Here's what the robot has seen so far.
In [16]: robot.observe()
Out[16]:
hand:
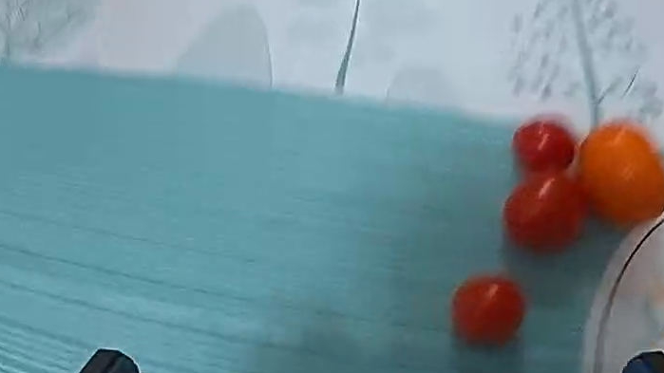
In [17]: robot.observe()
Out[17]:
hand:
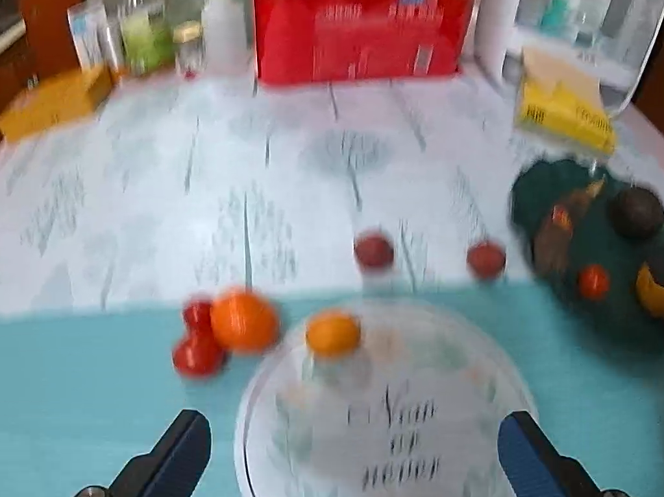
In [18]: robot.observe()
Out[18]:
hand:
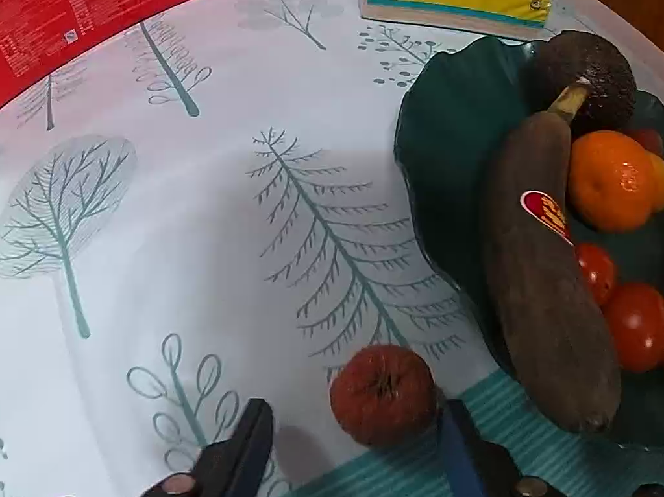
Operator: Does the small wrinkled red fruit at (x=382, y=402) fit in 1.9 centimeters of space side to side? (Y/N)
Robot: N
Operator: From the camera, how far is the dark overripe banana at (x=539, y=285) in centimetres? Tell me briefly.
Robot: Approximately 10.4 centimeters.
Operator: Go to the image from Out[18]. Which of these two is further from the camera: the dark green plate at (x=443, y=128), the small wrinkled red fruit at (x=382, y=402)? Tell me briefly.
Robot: The more distant is the dark green plate.
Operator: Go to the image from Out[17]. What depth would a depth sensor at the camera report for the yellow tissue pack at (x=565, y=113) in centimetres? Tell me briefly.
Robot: It's 39.0 centimeters away.
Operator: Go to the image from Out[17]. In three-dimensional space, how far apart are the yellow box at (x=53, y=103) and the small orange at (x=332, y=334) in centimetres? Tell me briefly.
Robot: Just about 53.5 centimeters.
